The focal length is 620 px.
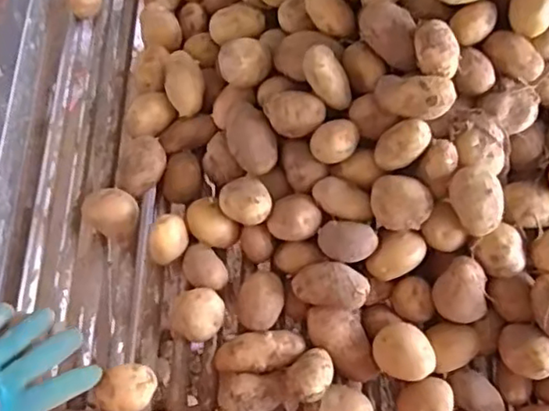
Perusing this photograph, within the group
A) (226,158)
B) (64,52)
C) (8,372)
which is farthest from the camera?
(64,52)

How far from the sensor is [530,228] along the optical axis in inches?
21.44

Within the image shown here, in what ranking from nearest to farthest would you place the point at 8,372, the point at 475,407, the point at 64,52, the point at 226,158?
the point at 8,372
the point at 475,407
the point at 226,158
the point at 64,52

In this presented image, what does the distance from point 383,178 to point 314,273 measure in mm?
105

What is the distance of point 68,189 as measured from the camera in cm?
64.8

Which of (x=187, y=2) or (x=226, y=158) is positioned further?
(x=187, y=2)

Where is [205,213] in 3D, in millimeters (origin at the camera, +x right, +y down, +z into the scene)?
(-65, 8, 594)

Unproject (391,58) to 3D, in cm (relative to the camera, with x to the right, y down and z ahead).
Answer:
(10.5, -13.1, 56.9)

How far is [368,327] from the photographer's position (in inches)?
22.57

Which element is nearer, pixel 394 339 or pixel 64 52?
pixel 394 339

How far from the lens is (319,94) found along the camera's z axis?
1.888 ft

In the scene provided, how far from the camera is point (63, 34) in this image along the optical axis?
73.8cm

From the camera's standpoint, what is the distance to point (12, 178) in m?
0.627

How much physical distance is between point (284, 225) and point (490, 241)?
0.597 feet

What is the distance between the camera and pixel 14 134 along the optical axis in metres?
0.633

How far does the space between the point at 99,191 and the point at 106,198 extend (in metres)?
0.016

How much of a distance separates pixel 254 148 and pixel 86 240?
196mm

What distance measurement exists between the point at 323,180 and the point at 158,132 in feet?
0.603

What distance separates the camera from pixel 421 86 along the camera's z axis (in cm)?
53.2

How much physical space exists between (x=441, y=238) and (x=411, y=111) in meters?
0.114

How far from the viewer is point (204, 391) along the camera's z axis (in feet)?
1.890

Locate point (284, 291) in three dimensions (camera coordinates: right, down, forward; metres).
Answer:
(0.010, 0.081, 0.581)
